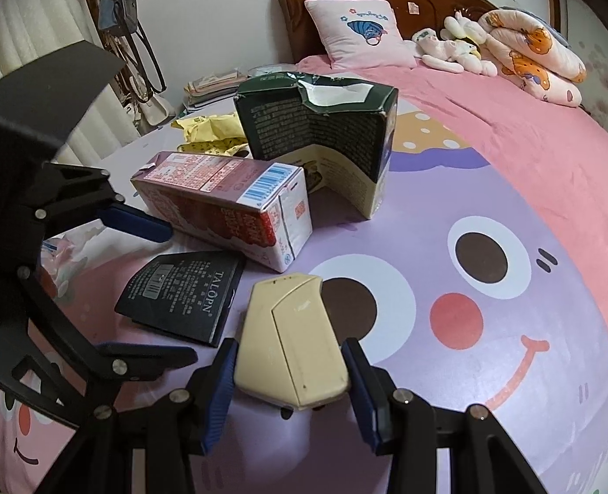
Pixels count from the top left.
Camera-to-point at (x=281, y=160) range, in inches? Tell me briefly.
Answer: Close to 6.0 in.
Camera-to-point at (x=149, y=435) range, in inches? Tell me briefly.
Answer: Close to 1.9 in.
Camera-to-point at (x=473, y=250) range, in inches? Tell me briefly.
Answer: Close to 5.8 in.
